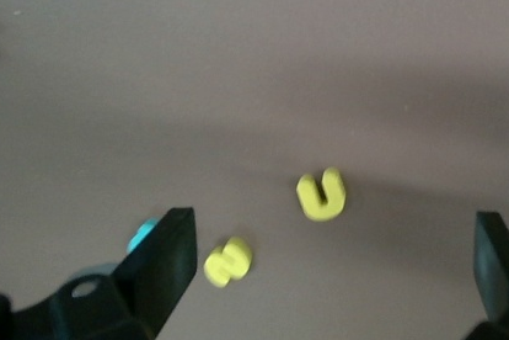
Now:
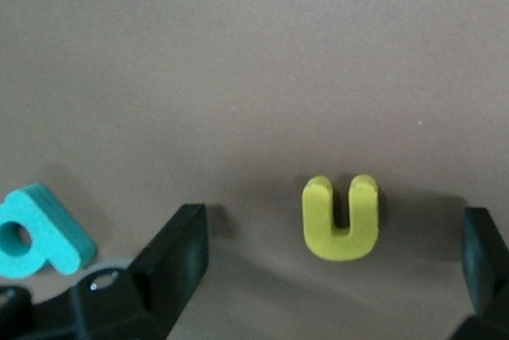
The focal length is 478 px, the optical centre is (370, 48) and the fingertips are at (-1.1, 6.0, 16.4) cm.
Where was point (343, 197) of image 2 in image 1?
[322, 181]
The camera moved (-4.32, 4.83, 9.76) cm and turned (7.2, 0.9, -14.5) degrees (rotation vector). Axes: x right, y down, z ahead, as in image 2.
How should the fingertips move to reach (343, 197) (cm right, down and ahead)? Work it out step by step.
Match in image 1: (322, 181)
Lens distortion: small
Without the rotation = (322, 181) rotated by (-7.2, -0.9, 14.5) degrees = (271, 230)
Shift in x = 271 - 343 = -72 px
Pixels from centre = 271 - 370 = -99 px
Depth = (focal length * move right - pixels from centre * move ahead) / shift = (478 * (-4.32) - (-99) * 9.76) / (-72) = (-2064.96 - (-966.24)) / (-72) = -1098.72 / (-72) = 15.3 cm
Right of the camera = (x - centre x) * depth / focal length = (343 - 370) * 15.3 / 478 = -0.9 cm
Down from the camera = (y - centre y) * depth / focal length = (197 - 48) * 15.3 / 478 = 4.8 cm
Offset = (right, down, depth) - fingertips = (-0.9, 4.8, 15.3) - (-1.1, 6.0, 16.4) = (0.2, -1.2, -1.1) cm
Between the fingers? maybe
